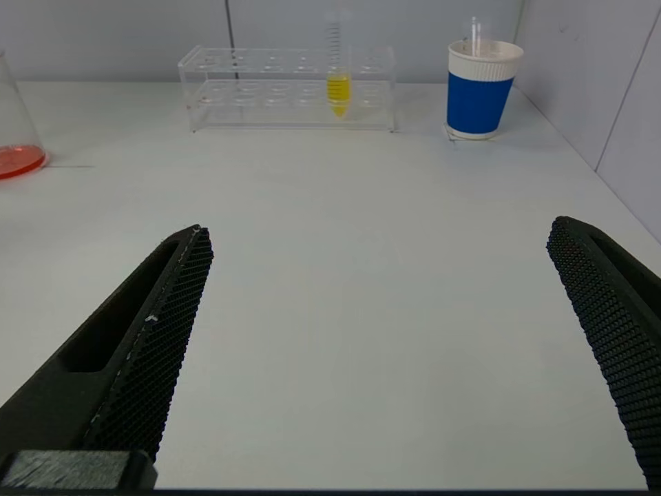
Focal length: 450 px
- How much more distant from the viewpoint is the spot at [297, 398] than the spot at [35, 395]? Roughly is fine.
- 0.17 m
- How much more distant from the viewpoint is the spot at [496, 270] than the spot at [9, 340]? Roughly is fine.
- 0.04 m
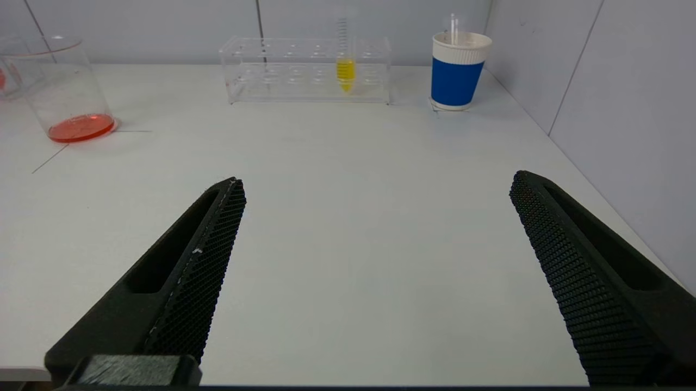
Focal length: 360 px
- How much more distant from the viewpoint is the spot at [273, 98] than the spot at [120, 321]? Roughly is fine.
- 0.46 m
- How much more distant from the viewpoint is the spot at [455, 215] than the spot at [36, 345]? Roughly is fine.
- 0.10 m
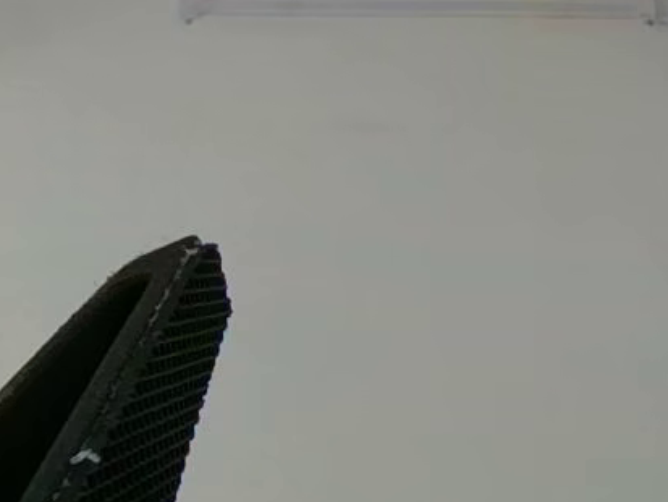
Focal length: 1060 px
- How much more distant from the viewpoint is the spot at [316, 225] than the spot at [334, 370]? Roughly is fine.
- 0.07 m
- How much more distant from the viewpoint is the spot at [135, 156] than the spot at [28, 340]? Roughly is fine.
- 0.09 m
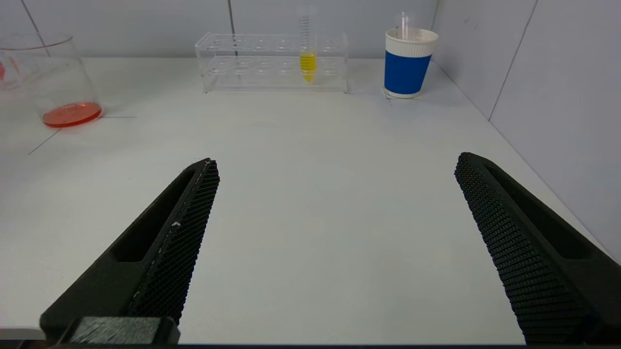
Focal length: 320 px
- How much more distant from the viewpoint is the spot at [3, 242] than the spot at [563, 276]? Roughly is fine.
- 0.20 m
- How much more distant from the viewpoint is the spot at [152, 56] than the spot at [270, 312]? Roughly is fine.
- 0.44 m
